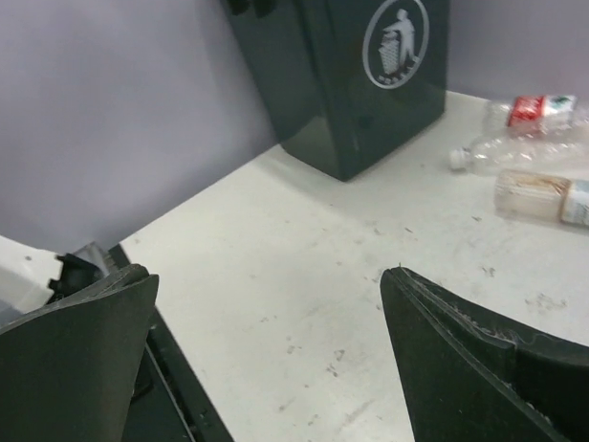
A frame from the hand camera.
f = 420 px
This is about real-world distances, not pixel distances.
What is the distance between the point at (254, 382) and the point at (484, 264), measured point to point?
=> 31 centimeters.
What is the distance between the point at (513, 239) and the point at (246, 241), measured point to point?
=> 38 centimeters.
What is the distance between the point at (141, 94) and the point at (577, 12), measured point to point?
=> 68 centimeters.
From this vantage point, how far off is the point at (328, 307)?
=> 53 centimeters.
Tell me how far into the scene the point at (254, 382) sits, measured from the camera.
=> 48 centimeters.
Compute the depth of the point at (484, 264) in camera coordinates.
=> 52 centimeters.
